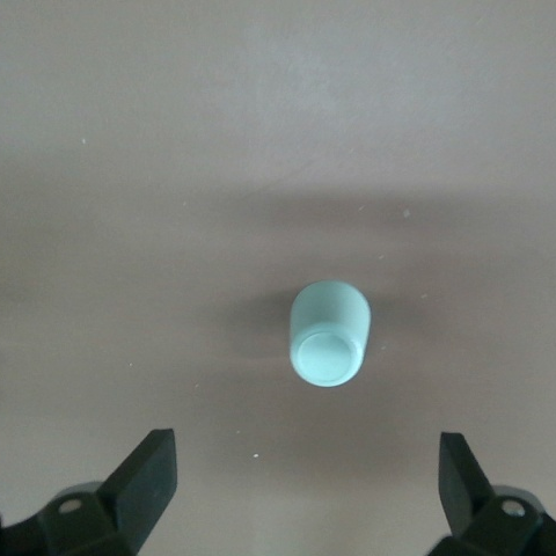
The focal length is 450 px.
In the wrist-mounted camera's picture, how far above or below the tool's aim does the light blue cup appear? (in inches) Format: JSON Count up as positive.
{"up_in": 0.3}
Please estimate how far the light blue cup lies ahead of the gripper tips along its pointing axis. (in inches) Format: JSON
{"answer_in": 8.1}
